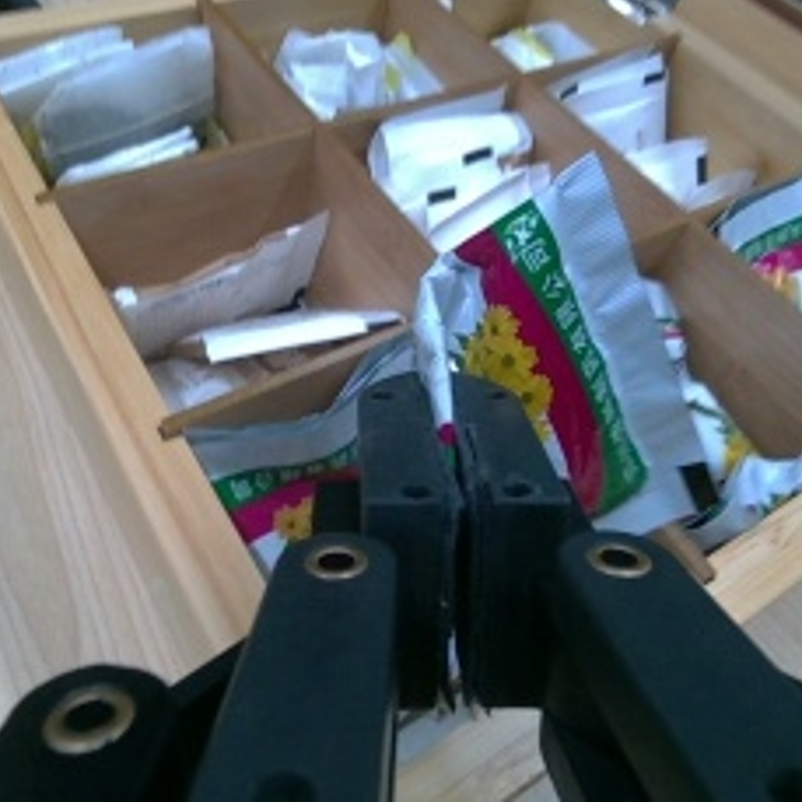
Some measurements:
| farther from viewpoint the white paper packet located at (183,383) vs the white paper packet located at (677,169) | the white paper packet located at (677,169) |
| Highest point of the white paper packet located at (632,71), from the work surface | 7.2 centimetres |
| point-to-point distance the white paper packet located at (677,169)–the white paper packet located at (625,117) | 2.8 centimetres |
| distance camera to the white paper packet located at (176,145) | 22.2 centimetres |
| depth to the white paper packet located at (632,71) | 24.4 centimetres |
